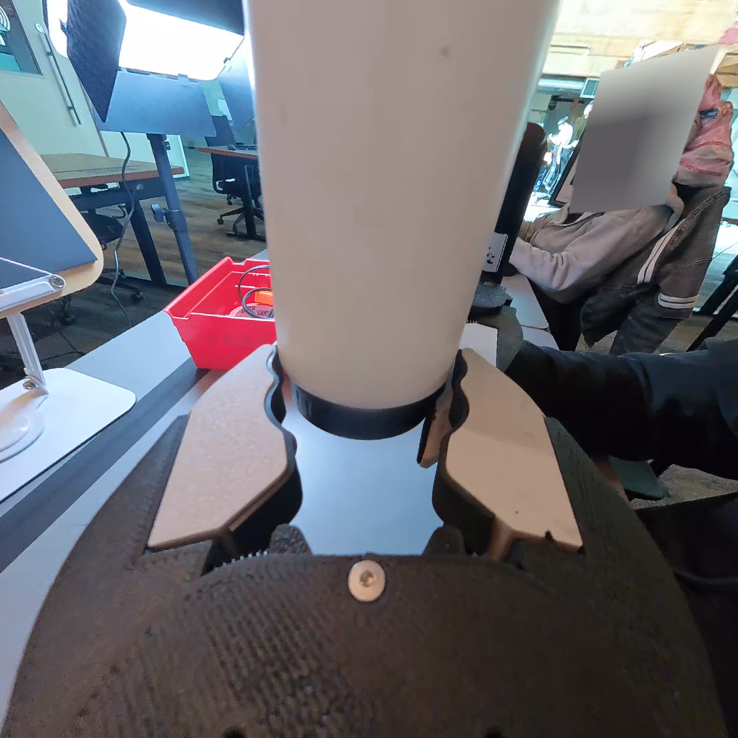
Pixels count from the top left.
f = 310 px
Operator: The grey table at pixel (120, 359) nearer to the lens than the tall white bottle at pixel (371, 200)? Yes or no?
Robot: No
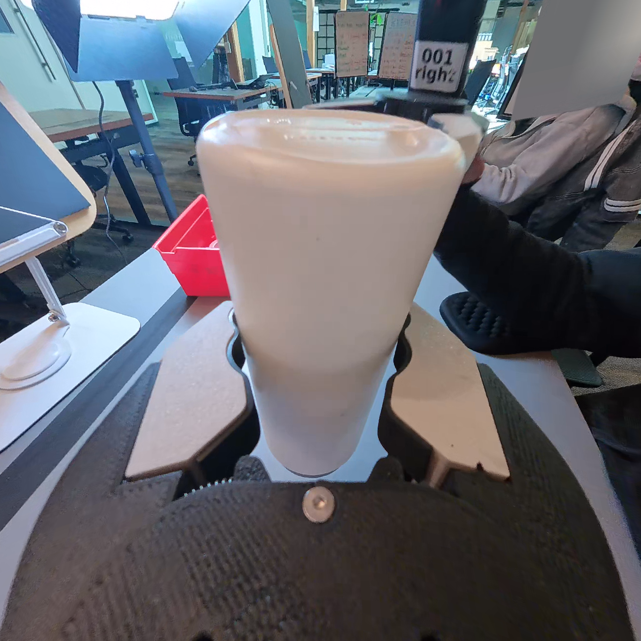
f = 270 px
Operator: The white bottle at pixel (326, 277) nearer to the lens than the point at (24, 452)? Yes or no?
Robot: Yes
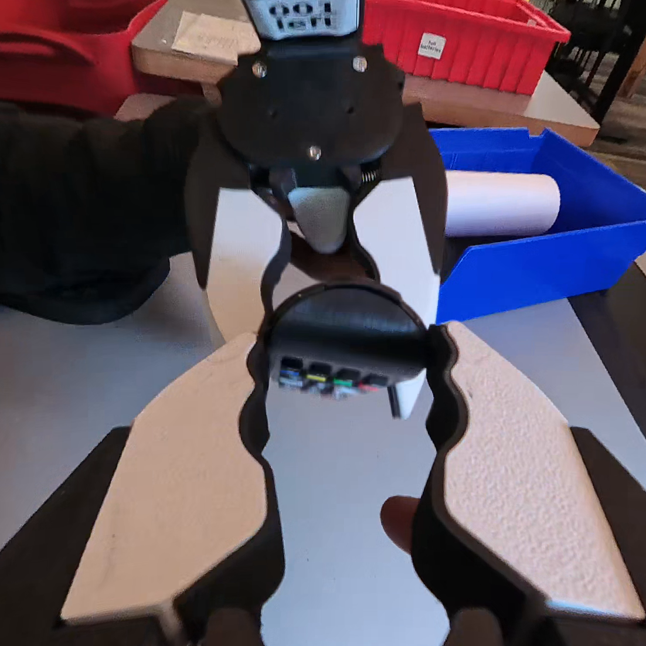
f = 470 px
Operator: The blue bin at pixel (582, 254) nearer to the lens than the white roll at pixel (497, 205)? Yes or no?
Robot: Yes
